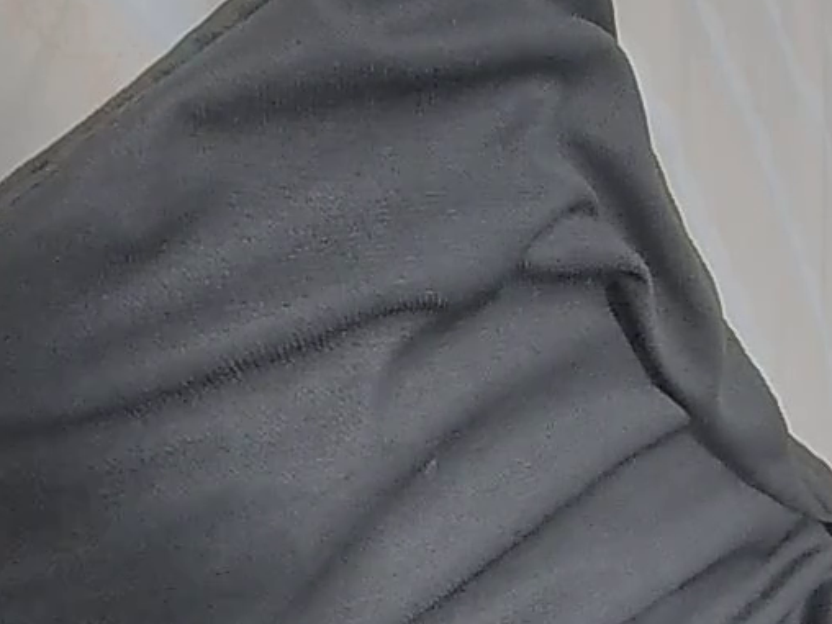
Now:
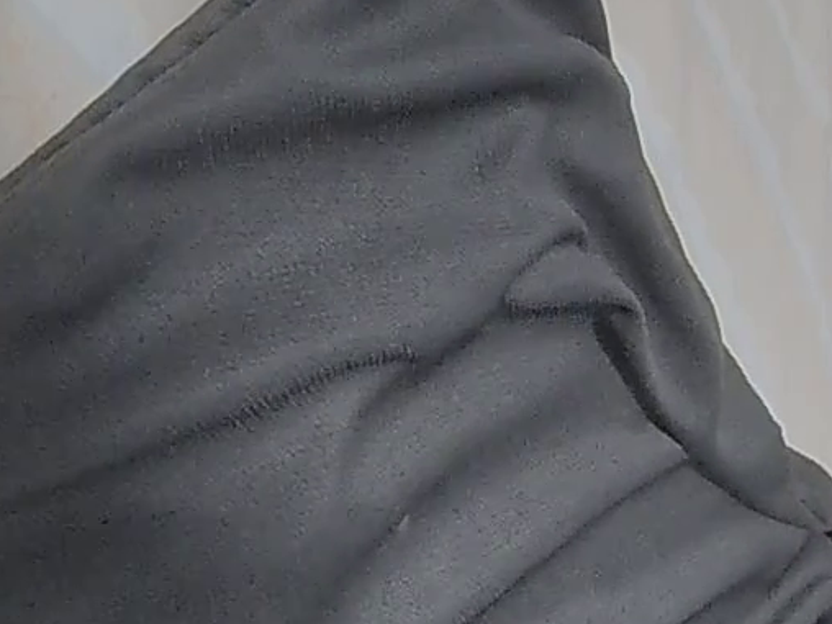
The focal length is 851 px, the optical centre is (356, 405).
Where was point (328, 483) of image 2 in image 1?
[363, 424]
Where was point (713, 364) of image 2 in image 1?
[713, 334]
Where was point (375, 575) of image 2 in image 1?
[405, 514]
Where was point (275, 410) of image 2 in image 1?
[317, 352]
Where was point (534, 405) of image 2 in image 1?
[549, 362]
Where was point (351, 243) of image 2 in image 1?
[385, 201]
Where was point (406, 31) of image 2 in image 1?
[434, 10]
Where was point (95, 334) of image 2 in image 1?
[158, 272]
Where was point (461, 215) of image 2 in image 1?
[482, 180]
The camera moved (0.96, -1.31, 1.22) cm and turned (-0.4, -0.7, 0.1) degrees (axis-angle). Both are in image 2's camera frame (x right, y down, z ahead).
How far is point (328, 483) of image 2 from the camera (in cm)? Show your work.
Match in image 1: (363, 424)
Lens distortion: small
Without the rotation = (363, 424) rotated by (0.4, 0.7, -0.1) degrees = (373, 418)
Parallax in y = 418 - 483 = -65 px
Pixels from centre = 418 - 405 = 13 px
Depth = (focal length * move down - pixels from centre * move ahead) / parallax = (851 * (-1.31) - 13 * 1.22) / (-65) = (-1114.81 - 15.86) / (-65) = -1130.67 / (-65) = 17.4 cm
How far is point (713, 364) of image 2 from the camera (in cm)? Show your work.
Match in image 1: (713, 334)
Lens distortion: too large to triangulate
Estimated depth: about 25.3 cm
